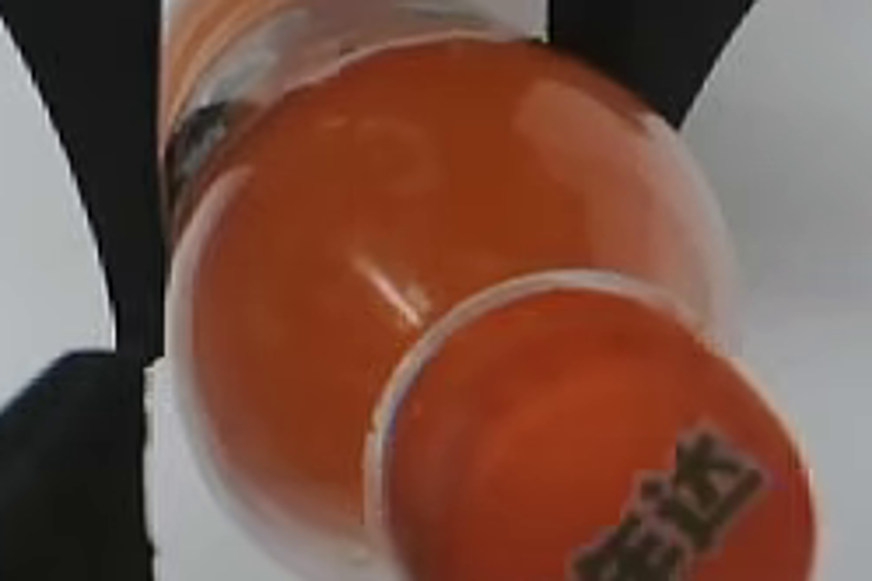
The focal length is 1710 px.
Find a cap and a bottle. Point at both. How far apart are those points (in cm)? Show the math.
Cap: pixel (600, 495), depth ≈ 12.4 cm
Bottle: pixel (460, 383), depth ≈ 12.9 cm
Gap across the image ≈ 1.3 cm
Depth gap = 12.9 - 12.4 = 0.5 cm
Straight-line distance = √(gap across the image² + depth gap²) = √(1.3² + 0.5²) = 1.4 cm
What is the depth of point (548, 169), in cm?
16.2
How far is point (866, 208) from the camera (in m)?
0.389
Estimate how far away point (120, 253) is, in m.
0.222
